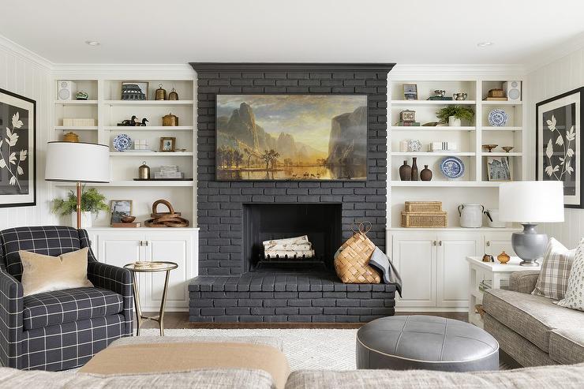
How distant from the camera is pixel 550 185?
335cm

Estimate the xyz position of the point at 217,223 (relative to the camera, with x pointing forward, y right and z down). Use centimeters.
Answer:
(449, -77, 30)

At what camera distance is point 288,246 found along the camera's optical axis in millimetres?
4789

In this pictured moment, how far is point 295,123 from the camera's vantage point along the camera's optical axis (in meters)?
4.43

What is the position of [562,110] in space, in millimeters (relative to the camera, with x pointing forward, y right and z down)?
(3867, 2391, -747)

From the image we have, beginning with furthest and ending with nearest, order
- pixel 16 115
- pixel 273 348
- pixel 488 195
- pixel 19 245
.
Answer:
pixel 488 195 → pixel 16 115 → pixel 19 245 → pixel 273 348

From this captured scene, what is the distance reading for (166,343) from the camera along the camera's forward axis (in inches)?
71.3

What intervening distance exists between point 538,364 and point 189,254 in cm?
311

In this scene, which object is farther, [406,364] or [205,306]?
[205,306]

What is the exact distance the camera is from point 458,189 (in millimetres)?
4781

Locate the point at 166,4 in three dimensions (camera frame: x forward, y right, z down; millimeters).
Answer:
(3006, -860, -1308)

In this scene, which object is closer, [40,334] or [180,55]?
[40,334]

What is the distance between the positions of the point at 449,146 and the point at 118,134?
3510 millimetres

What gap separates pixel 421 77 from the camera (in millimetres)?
4543

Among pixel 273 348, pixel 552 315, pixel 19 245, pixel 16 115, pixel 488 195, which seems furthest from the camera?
pixel 488 195

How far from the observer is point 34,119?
425 centimetres

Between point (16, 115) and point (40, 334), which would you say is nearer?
point (40, 334)

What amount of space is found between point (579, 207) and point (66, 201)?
4.77 m

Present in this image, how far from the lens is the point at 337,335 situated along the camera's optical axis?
146 inches

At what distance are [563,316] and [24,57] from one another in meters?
4.75

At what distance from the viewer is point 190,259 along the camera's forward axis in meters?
4.39

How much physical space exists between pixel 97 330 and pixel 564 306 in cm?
305

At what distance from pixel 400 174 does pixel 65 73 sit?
3639 mm
